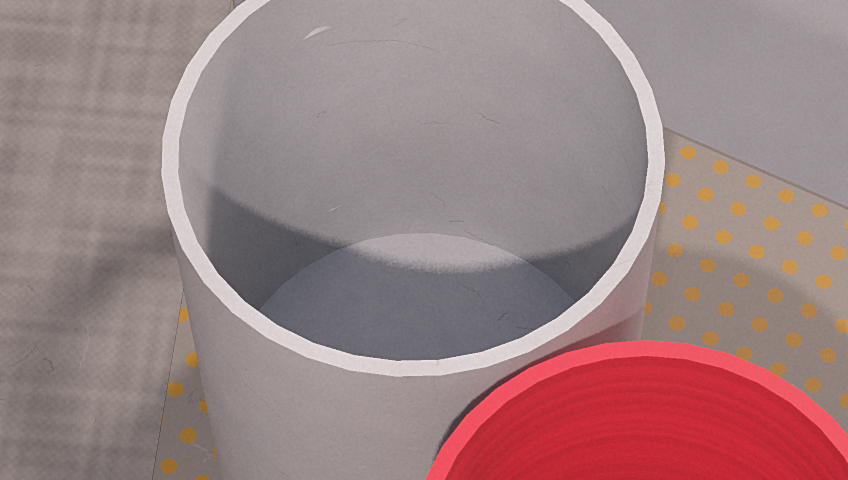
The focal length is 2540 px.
<question>i need the depth for the spot at (453, 204)</question>
<answer>Somewhere near 0.563 m.</answer>
<question>Order the spot at (343, 169) and the spot at (722, 27) by distance to the camera: which is closest?</question>
<answer>The spot at (343, 169) is nearer the lens.</answer>
<question>Distance of the spot at (230, 352) from the lens?</question>
<answer>I'd say 0.464 m.</answer>
<question>Is the spot at (346, 67) set back farther from the camera than the spot at (625, 24)?</question>
<answer>No.</answer>
